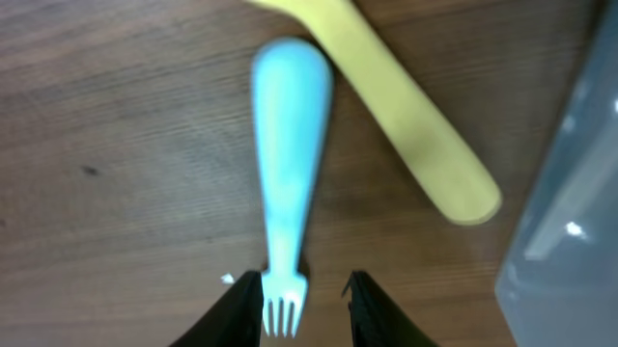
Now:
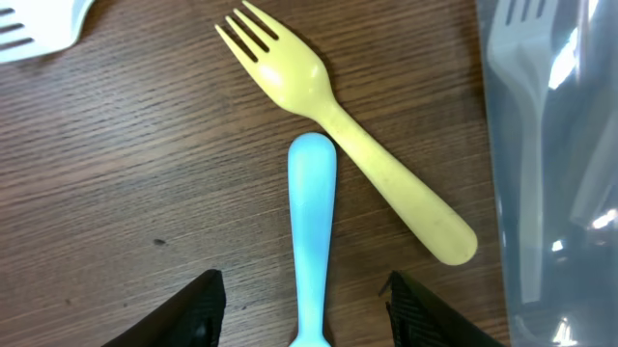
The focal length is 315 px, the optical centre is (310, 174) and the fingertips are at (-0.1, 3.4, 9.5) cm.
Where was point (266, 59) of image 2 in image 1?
out of view
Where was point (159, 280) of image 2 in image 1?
[99, 211]
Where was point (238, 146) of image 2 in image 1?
[175, 50]
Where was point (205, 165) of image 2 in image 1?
[128, 78]
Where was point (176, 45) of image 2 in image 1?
out of view
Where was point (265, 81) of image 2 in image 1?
out of view
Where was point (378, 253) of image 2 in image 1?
[374, 200]
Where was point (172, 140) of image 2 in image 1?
[64, 33]
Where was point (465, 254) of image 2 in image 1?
[479, 213]
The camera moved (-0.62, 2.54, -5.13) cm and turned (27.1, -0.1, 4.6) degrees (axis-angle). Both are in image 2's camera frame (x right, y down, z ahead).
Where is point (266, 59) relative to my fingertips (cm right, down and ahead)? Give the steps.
Match in image 1: out of view, so can't triangulate
Depth ≈ 13.4 cm
Right of the camera = (x − centre x) × depth ÷ focal length = (266 − 310) × 13.4 ÷ 315 = -1.9 cm
Down from the camera = (y − centre y) × depth ÷ focal length = (59 − 174) × 13.4 ÷ 315 = -4.9 cm
From the fingertips = (right, down, depth) − fingertips = (-1.9, -4.9, 13.4) − (-0.1, 3.4, 9.5) = (-1.8, -8.3, 3.9) cm
Would the fingertips close on that exact spot? no
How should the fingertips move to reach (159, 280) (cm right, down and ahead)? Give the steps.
Match in image 1: (99, 211)
Lens distortion: small
With the camera's turn undone = (99, 211) rotated by (-27.1, 0.1, -4.6) degrees = (66, 407)
Disparity in y = 407 − 280 = 127 px
Pixels from centre = 407 − 174 = 233 px
Depth = (focal length × move down − pixels from centre × move ahead) ÷ disparity = (315 × 2.54 − 233 × (-5.13)) ÷ 127 = (800.1 − (-1195.29)) ÷ 127 = 1995.39 ÷ 127 = 15.7 cm
Right of the camera = (x − centre x) × depth ÷ focal length = (159 − 310) × 15.7 ÷ 315 = -7.5 cm
Down from the camera = (y − centre y) × depth ÷ focal length = (280 − 174) × 15.7 ÷ 315 = 5.3 cm
From the fingertips = (right, down, depth) − fingertips = (-7.5, 5.3, 15.7) − (-0.1, 3.4, 9.5) = (-7.4, 1.9, 6.2) cm
Would the fingertips close on that exact spot? no
